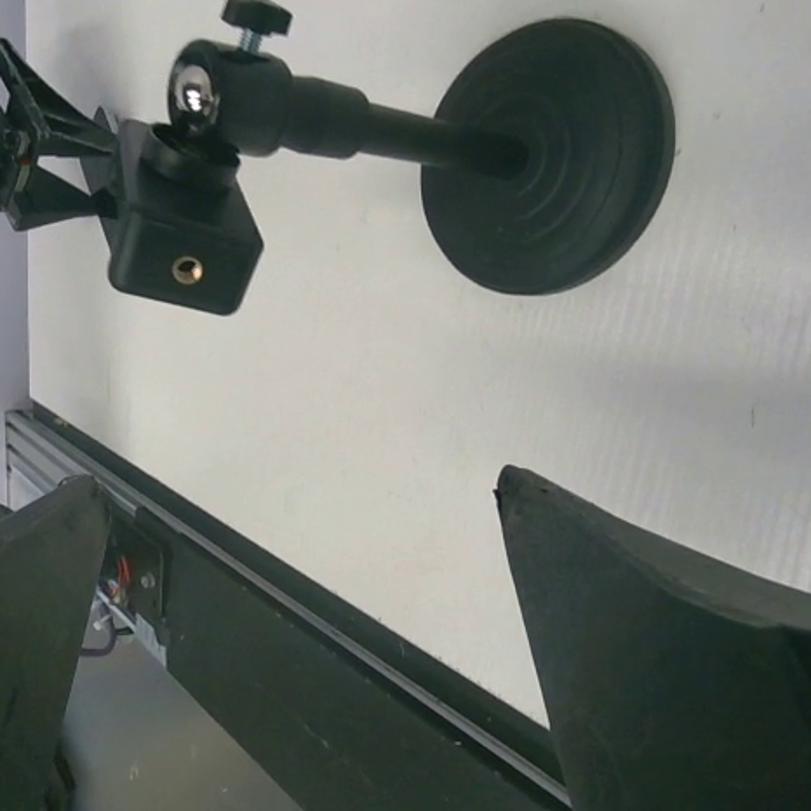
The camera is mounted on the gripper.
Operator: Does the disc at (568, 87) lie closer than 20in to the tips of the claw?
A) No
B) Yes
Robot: B
